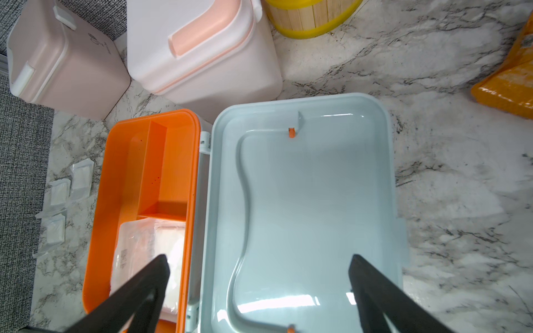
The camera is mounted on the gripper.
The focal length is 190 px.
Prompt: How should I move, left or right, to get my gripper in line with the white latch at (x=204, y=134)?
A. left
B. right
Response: A

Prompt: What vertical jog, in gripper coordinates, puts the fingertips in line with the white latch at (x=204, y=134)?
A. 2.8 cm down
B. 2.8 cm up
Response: B

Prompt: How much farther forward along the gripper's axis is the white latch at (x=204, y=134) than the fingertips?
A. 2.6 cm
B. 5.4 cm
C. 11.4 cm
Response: C

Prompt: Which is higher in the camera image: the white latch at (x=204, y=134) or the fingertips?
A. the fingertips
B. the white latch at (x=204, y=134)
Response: B

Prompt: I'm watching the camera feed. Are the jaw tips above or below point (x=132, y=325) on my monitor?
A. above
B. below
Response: A

